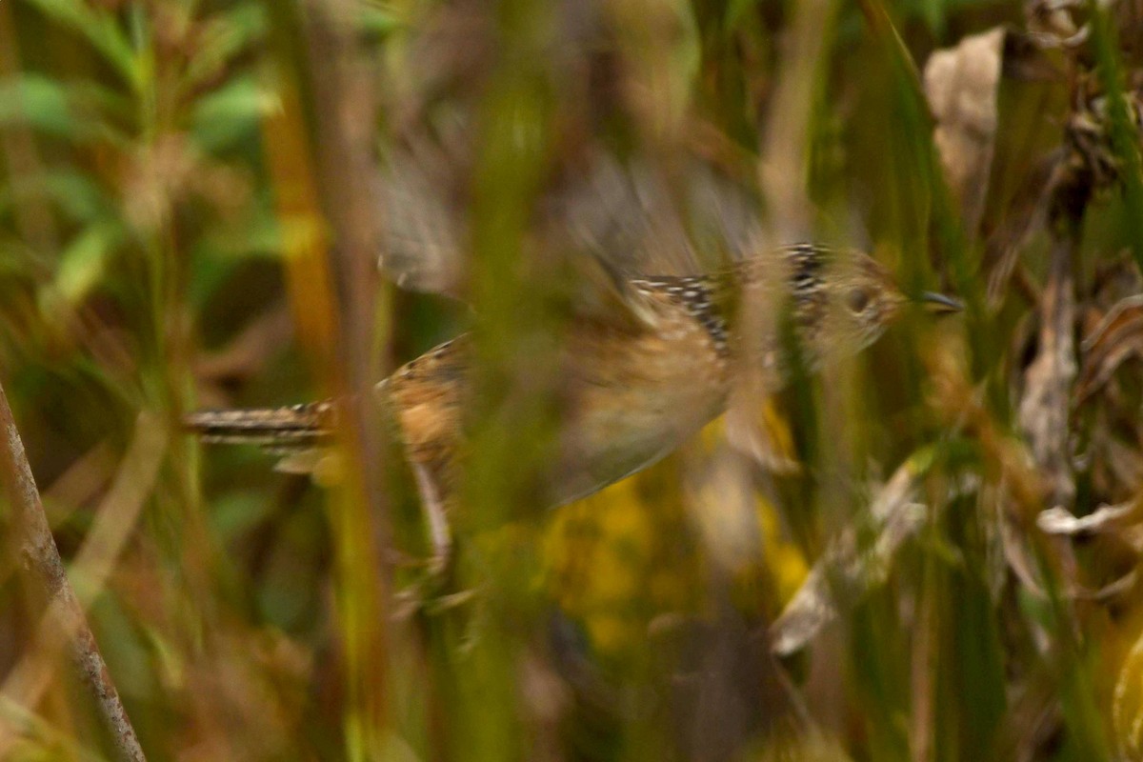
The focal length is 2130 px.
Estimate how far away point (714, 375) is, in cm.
30.7
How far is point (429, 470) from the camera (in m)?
0.289
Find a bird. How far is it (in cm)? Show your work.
Pixel: (619, 370)
Edges: (202, 437), (951, 301)
Apparent size = √((951 - 202)² + (437 - 301)²) = 761 px
Physical size ≈ 10.6 cm
Distance from the camera = focal length · physical size / apparent size = 2130 · 10.6 / 761 = 29.7 cm
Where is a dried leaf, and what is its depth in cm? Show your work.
Pixel: (966, 114)
Edges: (966, 227), (968, 36)
Apparent size = √((968 - 966)² + (227 - 36)²) = 191 px
Physical size ≈ 3.1 cm
Distance from the camera = focal length · physical size / apparent size = 2130 · 3.1 / 191 = 34.6 cm
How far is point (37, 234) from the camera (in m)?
0.421
